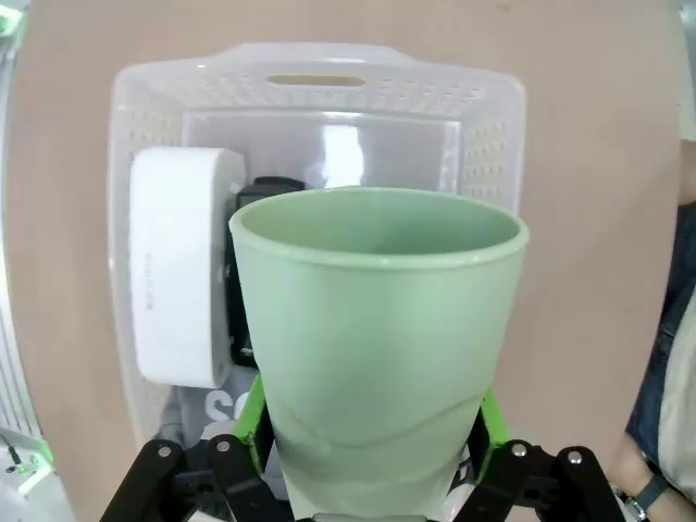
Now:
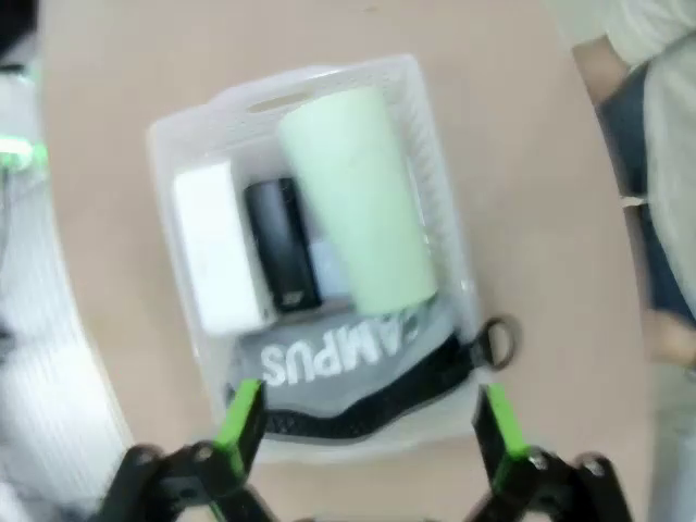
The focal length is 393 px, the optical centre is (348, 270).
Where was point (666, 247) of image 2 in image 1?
[669, 388]
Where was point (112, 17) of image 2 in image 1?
out of view
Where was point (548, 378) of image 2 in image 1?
hidden
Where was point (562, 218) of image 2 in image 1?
[598, 335]
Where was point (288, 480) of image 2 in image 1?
hidden
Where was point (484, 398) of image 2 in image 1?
on the gripper
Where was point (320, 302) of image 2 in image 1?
hidden
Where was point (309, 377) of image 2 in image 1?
hidden
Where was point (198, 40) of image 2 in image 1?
out of view
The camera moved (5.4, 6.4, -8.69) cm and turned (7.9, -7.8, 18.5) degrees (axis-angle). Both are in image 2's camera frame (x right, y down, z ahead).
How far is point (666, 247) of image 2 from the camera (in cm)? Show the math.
Match in image 1: (669, 388)
Lens distortion: too large to triangulate
Depth by eye ≈ 31.7 cm
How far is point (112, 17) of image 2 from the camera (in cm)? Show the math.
Match in image 1: out of view, so can't triangulate
Depth by eye ≈ 34.0 cm
